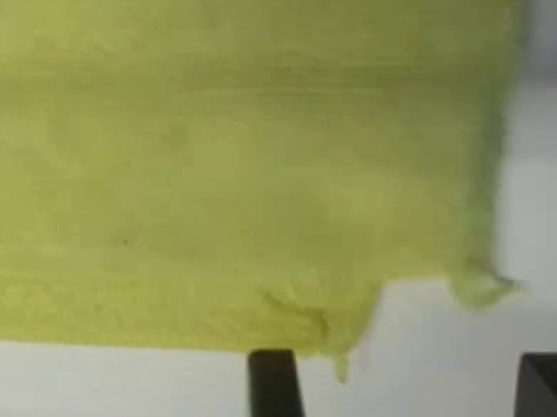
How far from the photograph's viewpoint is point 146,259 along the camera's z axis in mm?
239

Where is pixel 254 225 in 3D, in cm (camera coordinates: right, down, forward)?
(-0.6, 0.4, 23.3)

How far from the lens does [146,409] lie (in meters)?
0.260

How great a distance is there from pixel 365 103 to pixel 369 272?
40 mm

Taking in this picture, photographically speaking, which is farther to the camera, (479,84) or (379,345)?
(379,345)

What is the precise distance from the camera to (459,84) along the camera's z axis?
0.703 ft

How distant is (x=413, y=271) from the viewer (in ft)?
0.766

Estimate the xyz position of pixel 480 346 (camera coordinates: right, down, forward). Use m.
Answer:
(0.046, 0.032, 0.241)

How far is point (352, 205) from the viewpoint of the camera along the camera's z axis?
0.228m

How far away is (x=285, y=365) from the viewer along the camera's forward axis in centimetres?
15.8

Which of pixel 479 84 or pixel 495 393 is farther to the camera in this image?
pixel 495 393

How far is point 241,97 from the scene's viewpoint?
8.67 inches

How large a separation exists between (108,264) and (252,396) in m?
0.101

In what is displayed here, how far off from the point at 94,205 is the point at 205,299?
3.4cm

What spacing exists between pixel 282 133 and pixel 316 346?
5.3cm

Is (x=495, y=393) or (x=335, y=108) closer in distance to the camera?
(x=335, y=108)

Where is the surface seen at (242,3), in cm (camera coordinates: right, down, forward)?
(-0.7, -4.1, 21.2)

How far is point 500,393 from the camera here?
0.246 m

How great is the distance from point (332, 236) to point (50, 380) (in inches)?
3.29

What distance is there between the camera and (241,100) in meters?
0.221
